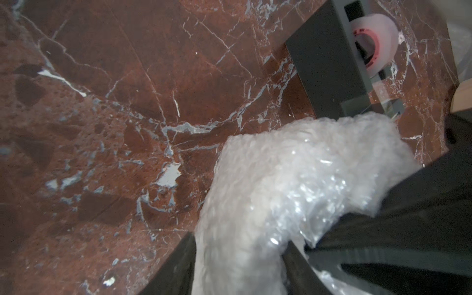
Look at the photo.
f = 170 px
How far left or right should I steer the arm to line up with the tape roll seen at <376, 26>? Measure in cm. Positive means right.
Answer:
11.1
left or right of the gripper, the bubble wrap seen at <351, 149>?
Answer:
right
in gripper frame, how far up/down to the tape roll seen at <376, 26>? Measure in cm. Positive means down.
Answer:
-10.9
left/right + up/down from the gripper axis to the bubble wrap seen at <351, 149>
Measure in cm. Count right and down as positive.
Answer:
(5.9, -4.9)
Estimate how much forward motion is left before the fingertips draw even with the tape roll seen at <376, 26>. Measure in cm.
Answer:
9.4
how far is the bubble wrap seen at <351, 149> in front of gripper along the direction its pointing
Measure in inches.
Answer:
0.5
